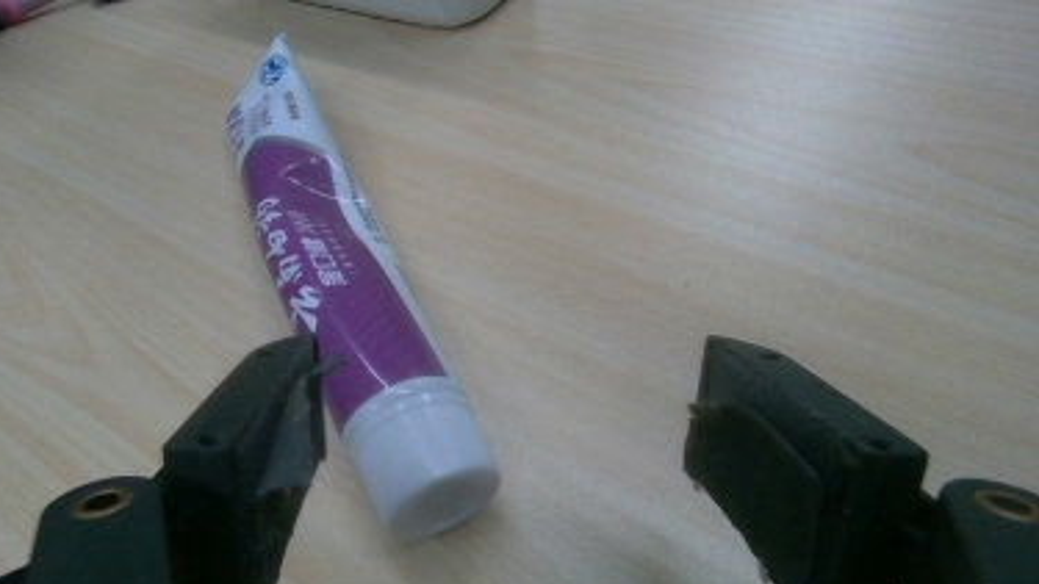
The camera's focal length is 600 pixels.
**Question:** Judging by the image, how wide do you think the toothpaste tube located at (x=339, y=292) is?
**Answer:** Around 3 centimeters across.

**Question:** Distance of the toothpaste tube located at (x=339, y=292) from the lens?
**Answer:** It's roughly 15 centimeters from the lens.

